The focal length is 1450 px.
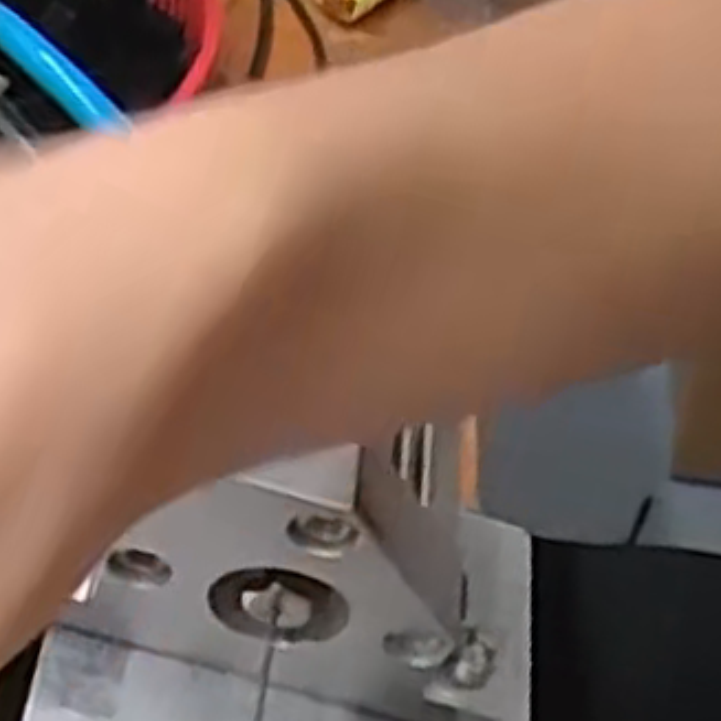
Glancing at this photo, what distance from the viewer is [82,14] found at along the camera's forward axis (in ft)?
1.37

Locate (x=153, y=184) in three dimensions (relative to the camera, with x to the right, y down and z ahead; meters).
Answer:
(-0.018, -0.015, 0.122)

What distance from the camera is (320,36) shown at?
1.616 feet

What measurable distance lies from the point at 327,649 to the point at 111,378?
0.610 ft

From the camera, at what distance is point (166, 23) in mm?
430

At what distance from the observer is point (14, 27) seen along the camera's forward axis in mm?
285

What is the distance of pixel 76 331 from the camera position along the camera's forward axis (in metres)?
0.11

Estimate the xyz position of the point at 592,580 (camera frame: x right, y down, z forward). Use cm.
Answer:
(8.4, 8.0, 55.2)

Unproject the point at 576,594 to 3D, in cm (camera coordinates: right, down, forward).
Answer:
(7.8, 8.5, 54.9)

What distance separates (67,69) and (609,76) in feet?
0.36

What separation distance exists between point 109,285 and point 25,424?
14mm

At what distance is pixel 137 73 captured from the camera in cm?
42.3

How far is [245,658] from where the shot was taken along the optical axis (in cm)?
30.2

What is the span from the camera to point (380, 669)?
29.6cm

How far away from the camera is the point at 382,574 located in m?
0.27
